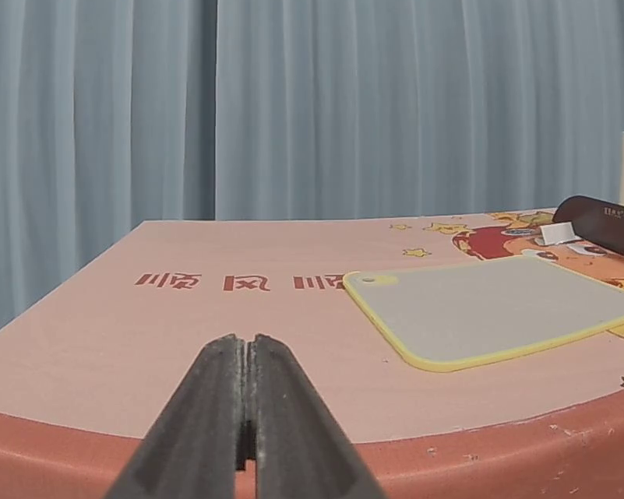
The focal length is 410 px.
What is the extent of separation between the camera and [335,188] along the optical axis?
4.089 feet

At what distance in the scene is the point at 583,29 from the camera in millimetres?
1203

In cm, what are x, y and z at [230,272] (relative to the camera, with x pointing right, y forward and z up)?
(-9.2, 46.2, -2.7)

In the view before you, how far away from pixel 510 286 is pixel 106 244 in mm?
1152

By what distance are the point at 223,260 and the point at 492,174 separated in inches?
43.25

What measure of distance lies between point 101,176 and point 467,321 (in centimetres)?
114.4

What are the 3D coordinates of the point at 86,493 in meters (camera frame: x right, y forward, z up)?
(-0.100, 0.170, -0.125)

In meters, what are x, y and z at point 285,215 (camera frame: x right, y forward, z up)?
(-0.078, 1.226, 0.102)

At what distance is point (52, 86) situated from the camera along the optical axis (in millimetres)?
1045

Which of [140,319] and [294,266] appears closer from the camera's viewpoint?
[140,319]

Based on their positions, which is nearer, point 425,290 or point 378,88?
point 425,290

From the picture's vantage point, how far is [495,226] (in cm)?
68.2

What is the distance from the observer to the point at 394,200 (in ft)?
4.155

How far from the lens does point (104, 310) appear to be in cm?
34.0

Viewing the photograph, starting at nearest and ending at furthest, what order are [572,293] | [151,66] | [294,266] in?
[572,293] < [294,266] < [151,66]

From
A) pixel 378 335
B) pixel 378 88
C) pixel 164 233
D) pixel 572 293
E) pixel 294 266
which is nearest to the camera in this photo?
pixel 378 335

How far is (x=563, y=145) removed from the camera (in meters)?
1.296

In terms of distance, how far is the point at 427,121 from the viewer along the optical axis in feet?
3.974

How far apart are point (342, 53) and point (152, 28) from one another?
595 mm

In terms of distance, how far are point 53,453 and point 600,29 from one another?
1.813 metres

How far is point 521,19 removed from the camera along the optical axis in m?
1.155

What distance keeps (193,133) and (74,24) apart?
20.93 inches

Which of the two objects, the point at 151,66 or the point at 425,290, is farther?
the point at 151,66
